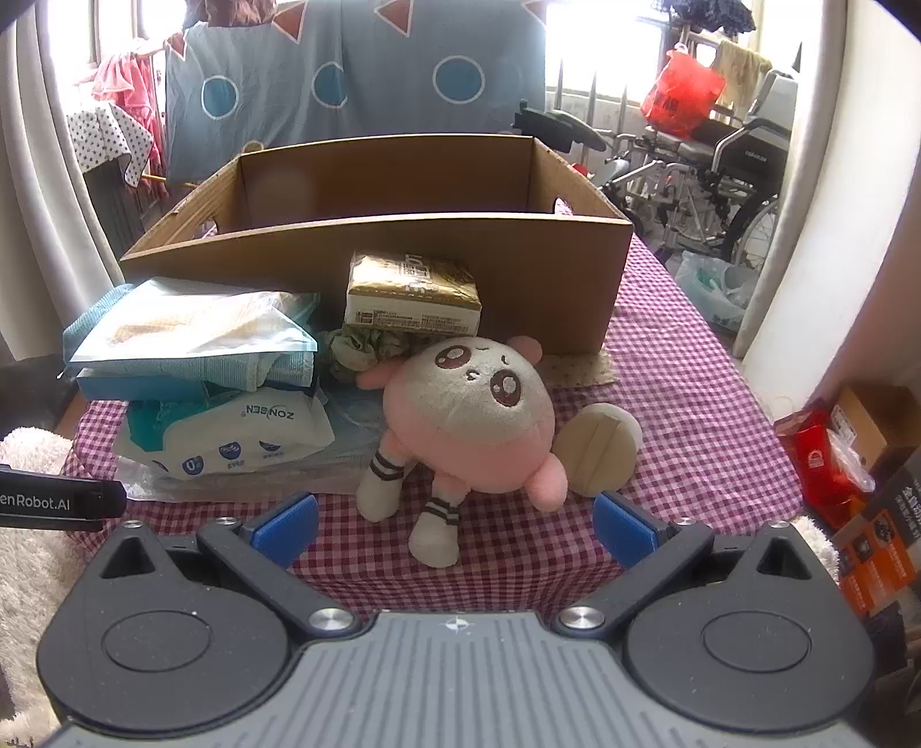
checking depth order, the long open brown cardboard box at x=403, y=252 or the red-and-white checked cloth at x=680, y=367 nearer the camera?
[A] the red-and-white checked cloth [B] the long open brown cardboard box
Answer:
[B] the long open brown cardboard box
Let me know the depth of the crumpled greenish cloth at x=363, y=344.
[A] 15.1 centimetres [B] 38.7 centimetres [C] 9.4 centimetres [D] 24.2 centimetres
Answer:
[D] 24.2 centimetres
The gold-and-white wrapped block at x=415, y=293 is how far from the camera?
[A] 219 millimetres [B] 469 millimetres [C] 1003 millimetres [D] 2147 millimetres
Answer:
[A] 219 millimetres
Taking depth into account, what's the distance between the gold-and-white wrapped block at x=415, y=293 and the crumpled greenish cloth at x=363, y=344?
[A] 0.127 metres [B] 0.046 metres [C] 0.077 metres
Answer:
[B] 0.046 metres
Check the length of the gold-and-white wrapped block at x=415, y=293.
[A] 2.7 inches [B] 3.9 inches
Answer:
[A] 2.7 inches
